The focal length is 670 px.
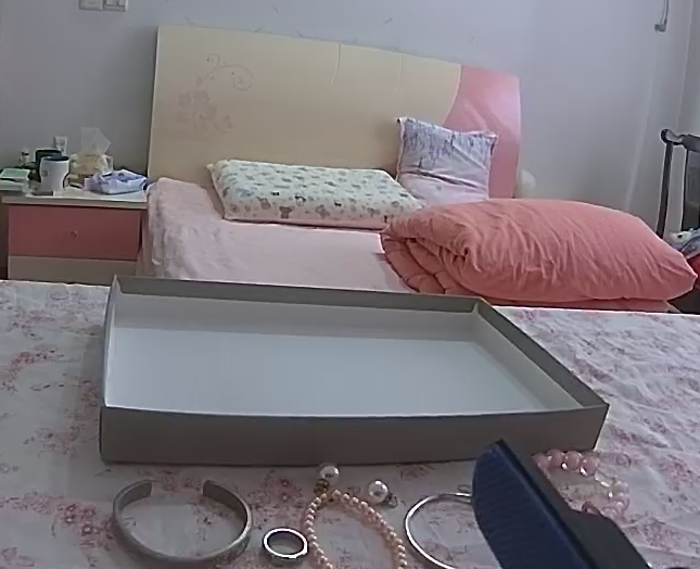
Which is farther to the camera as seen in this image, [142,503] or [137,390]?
[137,390]

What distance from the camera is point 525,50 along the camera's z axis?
8.929 feet

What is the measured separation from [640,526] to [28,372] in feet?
1.33

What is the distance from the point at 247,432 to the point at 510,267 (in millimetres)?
1168

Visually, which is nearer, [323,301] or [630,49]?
[323,301]

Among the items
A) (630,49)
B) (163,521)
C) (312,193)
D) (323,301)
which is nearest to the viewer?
(163,521)

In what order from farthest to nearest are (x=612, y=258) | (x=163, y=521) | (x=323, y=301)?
(x=612, y=258) → (x=323, y=301) → (x=163, y=521)

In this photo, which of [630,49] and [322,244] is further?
[630,49]

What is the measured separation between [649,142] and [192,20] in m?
2.30

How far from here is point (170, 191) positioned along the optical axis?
2.18 meters

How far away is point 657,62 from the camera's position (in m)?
3.00

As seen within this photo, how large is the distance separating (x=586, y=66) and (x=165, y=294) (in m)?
2.84

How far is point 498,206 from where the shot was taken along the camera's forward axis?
1.67m

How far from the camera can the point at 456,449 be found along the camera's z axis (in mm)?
396

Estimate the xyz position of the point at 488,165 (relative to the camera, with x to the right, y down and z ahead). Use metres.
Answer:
(0.571, -0.467, 2.628)

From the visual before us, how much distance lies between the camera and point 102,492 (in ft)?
1.02

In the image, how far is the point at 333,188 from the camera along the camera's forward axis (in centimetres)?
218.5

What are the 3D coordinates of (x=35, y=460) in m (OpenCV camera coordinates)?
(-0.164, 0.096, 0.318)

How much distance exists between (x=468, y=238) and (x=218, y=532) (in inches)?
48.26

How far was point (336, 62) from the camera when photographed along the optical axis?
7.870 ft

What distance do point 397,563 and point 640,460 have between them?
0.23 meters

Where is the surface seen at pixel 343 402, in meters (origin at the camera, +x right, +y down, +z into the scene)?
(-0.003, 0.079, 0.449)

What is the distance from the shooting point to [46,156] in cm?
203.9
